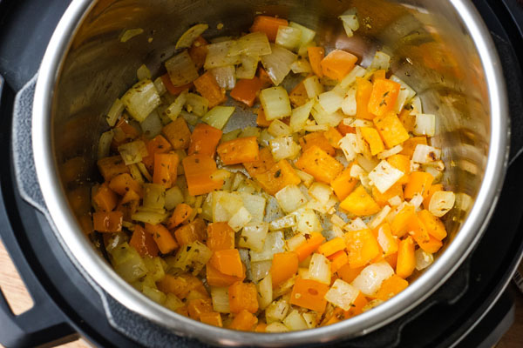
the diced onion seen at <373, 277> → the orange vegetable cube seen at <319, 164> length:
0.071 metres.
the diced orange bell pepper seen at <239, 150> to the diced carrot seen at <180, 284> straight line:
0.084 metres.
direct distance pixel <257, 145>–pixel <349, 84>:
0.065 metres.
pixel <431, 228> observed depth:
0.420 metres.
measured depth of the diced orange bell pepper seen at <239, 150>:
0.450 metres.
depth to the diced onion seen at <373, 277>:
0.419 metres.
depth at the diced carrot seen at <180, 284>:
0.421 metres.
